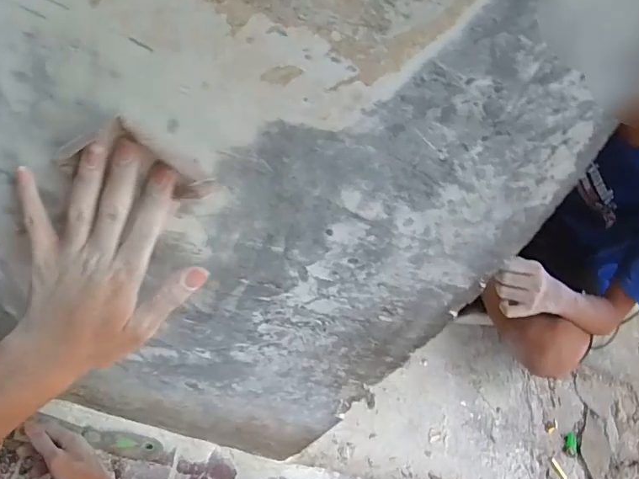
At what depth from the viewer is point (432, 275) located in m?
0.35

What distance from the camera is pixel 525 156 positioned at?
0.27m

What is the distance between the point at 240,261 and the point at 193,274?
3.9cm

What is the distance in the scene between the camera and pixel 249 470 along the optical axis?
65.9 centimetres

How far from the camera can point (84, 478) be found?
0.42 m

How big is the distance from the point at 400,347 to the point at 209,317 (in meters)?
0.16

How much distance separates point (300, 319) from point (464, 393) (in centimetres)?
61.9

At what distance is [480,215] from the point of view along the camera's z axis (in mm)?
302

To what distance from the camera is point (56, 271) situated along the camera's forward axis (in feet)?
1.03

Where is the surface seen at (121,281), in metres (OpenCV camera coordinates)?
(-0.128, 0.027, 0.317)

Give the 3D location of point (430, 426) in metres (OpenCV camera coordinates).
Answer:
(0.205, 0.303, 0.837)

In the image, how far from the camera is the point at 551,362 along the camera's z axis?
0.78 metres

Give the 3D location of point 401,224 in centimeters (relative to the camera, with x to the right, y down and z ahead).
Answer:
(5.1, -1.0, 31.6)

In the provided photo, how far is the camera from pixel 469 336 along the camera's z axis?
99.2cm

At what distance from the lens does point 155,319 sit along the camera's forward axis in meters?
0.33
